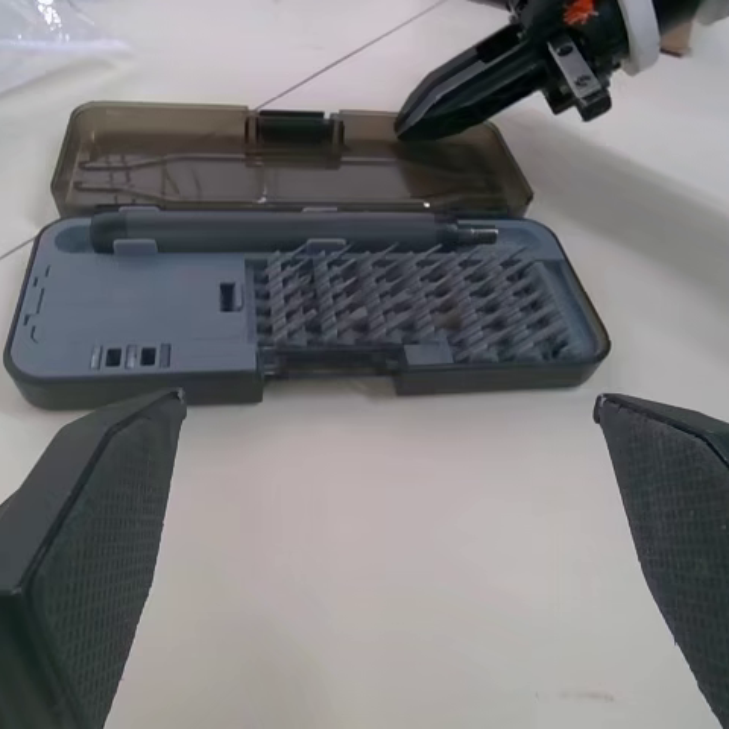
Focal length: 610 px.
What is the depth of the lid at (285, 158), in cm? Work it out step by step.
Actual size ≈ 21.4 cm
Endpoints: (60, 158), (514, 160)
Apparent size = √((514 - 60)² + (160 - 158)²) = 454 px
Depth = focal length · actual size / apparent size = 610 · 21.4 / 454 = 28.8 cm
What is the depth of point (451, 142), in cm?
31.1
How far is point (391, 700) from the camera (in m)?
0.147
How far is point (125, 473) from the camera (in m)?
0.076
